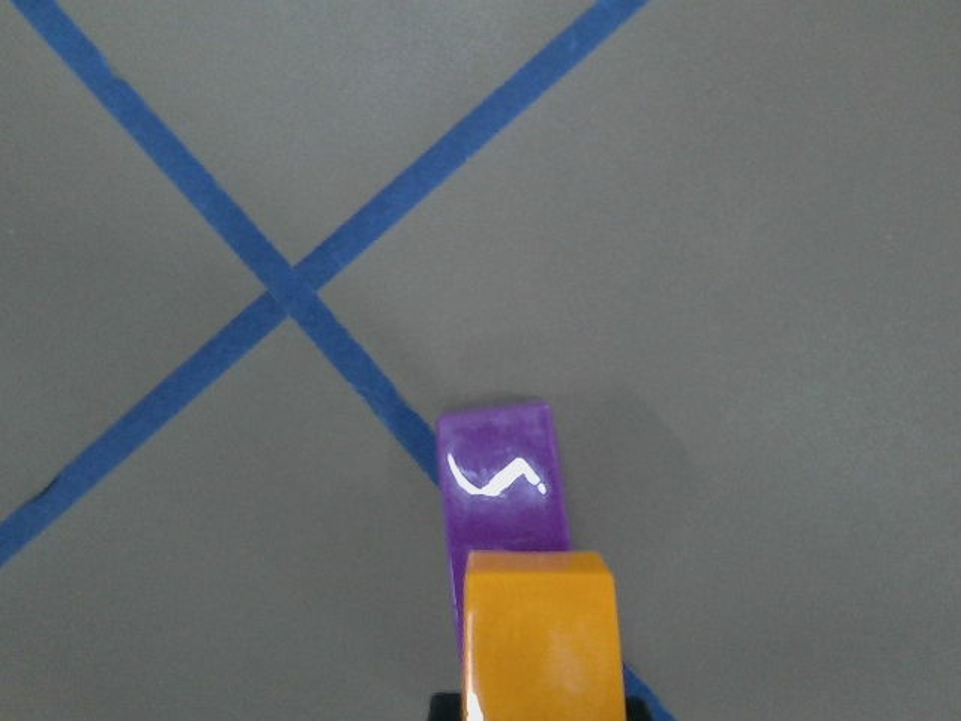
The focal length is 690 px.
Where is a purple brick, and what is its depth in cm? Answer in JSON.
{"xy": [499, 464], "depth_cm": 18.7}
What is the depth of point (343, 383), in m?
0.203
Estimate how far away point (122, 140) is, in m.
0.204
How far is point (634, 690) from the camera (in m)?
0.201
